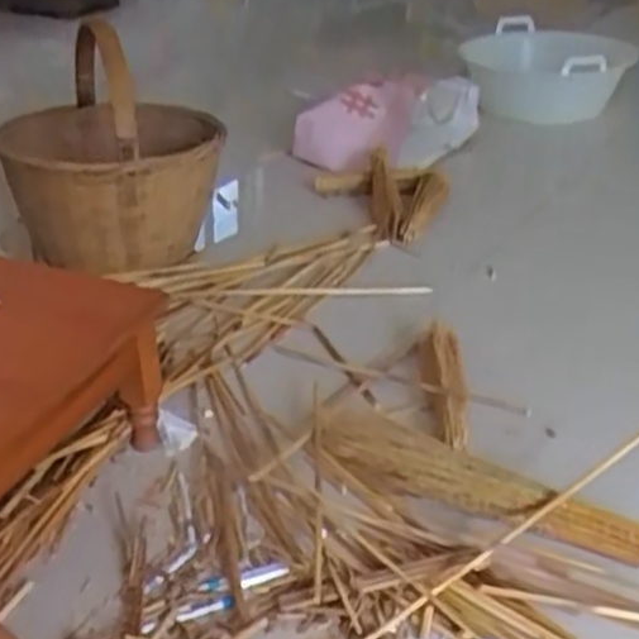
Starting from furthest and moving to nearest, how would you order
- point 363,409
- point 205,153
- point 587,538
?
point 205,153 > point 363,409 > point 587,538

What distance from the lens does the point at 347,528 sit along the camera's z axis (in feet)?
3.312

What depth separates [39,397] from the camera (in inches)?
35.48

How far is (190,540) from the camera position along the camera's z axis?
100.2 cm

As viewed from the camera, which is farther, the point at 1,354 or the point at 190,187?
the point at 190,187

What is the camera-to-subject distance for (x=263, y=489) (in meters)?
1.053

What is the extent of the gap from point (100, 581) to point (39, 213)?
0.640m

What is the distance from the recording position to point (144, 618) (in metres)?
0.904

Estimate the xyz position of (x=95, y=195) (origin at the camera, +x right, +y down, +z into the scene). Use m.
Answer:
(-0.329, -0.182, 1.288)

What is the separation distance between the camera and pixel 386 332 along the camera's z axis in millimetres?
1300

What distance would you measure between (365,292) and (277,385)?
0.205 meters

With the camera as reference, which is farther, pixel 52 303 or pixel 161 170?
pixel 161 170

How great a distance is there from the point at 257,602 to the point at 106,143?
0.854m

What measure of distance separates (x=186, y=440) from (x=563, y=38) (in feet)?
3.389

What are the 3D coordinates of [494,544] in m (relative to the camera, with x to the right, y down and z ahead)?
(0.192, 0.249, 0.983)

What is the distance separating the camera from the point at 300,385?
4.071ft

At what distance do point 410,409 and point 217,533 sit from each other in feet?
0.982

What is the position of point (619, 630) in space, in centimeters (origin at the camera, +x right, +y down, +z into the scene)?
(30.2, 31.4, 90.3)

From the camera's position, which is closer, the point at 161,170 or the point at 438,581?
the point at 438,581

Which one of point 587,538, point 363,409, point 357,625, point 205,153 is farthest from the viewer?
point 205,153

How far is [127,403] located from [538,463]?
1.746 feet

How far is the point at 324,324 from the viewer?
1361 millimetres

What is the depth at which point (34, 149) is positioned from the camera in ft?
4.253
